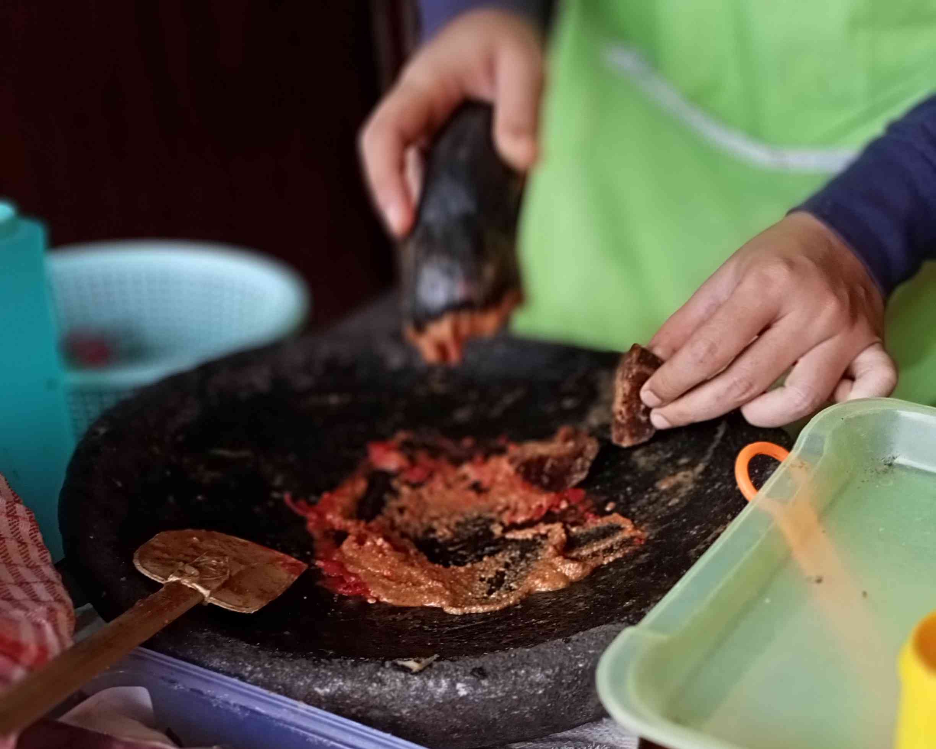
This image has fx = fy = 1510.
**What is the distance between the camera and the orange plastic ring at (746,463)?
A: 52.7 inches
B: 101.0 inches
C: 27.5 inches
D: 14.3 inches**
C

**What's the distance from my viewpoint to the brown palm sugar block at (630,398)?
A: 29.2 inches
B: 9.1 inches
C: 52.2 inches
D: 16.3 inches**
A

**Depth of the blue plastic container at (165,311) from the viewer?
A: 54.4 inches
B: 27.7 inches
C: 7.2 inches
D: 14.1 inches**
A

